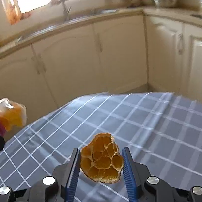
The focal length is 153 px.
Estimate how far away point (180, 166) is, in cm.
18.4
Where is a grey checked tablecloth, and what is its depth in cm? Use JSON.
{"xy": [173, 159], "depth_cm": 19.6}
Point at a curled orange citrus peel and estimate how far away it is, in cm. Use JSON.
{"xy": [102, 161], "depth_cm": 11.3}
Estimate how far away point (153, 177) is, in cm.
7.9
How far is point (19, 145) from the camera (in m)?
0.275
